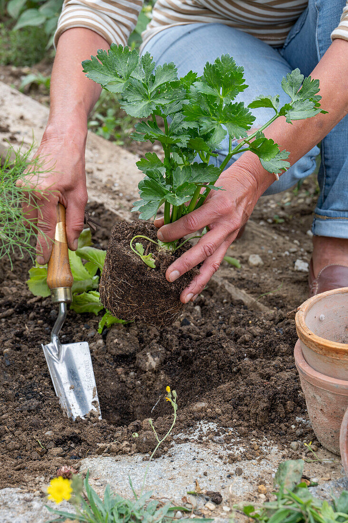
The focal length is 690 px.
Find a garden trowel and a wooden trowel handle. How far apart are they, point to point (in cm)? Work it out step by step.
Garden trowel: at (67, 354), depth ≈ 88.5 cm
Wooden trowel handle: at (60, 262), depth ≈ 86.5 cm
Difference in the image plane ≈ 11.8 cm
Depth difference = 88.5 − 86.5 = 2.0 cm
Straight-line distance = √(difference in the image plane² + depth difference²) = √(11.8² + 2.0²) = 12.0 cm
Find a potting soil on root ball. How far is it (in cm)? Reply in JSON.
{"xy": [141, 278], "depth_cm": 80.0}
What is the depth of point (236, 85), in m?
0.697
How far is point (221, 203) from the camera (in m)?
0.782
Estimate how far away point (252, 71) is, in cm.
99.6
